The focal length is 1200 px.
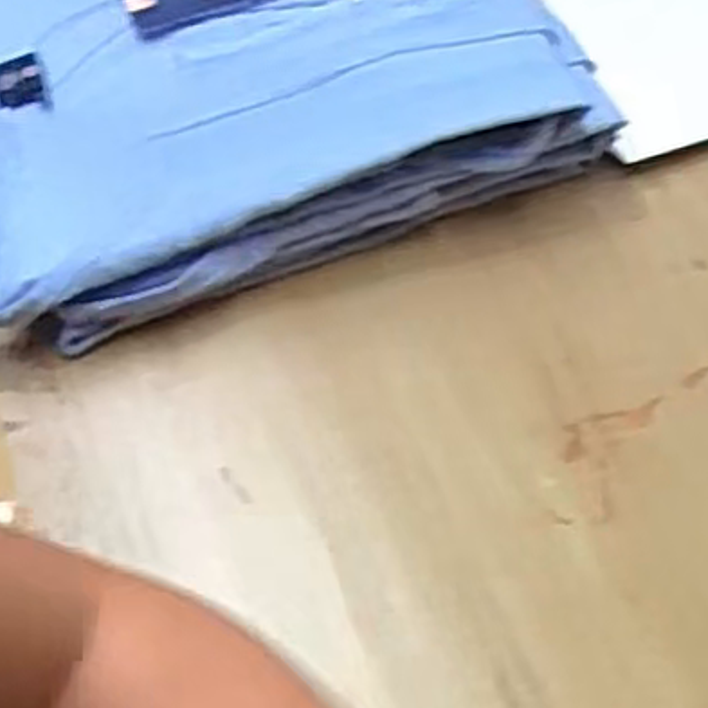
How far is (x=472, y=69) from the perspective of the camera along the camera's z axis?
52.4 cm

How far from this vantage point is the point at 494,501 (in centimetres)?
49.4

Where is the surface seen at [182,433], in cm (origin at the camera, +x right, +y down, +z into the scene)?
(-7.2, 3.3, 50.2)

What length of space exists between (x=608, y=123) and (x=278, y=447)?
21.1cm

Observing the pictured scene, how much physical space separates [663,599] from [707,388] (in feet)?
0.320

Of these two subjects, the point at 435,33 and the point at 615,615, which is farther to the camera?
the point at 435,33

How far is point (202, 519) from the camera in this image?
48.4 centimetres

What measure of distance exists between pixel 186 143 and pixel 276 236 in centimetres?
5.7

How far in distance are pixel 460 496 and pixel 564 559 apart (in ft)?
0.153

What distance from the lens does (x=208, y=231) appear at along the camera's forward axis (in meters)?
0.497

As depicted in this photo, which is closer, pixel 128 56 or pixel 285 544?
pixel 285 544

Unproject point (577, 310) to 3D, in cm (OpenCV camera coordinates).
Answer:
(10.0, -2.0, 54.4)

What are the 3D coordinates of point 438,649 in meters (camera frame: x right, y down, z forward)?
(0.031, 0.109, 0.464)

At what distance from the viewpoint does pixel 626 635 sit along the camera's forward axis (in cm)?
47.1

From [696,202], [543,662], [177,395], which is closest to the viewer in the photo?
[543,662]

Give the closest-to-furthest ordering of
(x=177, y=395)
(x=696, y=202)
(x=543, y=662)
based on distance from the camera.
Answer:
(x=543, y=662) → (x=177, y=395) → (x=696, y=202)

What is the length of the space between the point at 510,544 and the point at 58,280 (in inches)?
8.30

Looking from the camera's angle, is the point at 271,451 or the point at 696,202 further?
the point at 696,202

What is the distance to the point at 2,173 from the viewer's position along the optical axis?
1.687ft

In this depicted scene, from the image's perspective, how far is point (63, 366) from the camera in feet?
1.697

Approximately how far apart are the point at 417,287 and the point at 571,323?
0.232 feet

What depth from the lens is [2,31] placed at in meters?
0.540

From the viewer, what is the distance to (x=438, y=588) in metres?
0.476
